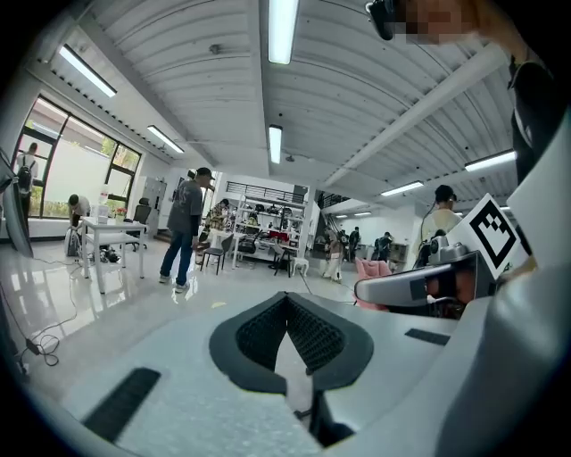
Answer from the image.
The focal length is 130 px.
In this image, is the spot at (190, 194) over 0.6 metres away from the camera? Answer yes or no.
Yes.

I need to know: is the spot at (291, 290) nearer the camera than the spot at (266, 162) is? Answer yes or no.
Yes.

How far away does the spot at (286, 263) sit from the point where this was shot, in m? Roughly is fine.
3.6 metres.

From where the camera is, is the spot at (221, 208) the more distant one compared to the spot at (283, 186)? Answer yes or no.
No.

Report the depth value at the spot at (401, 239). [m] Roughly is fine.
4.0 metres.

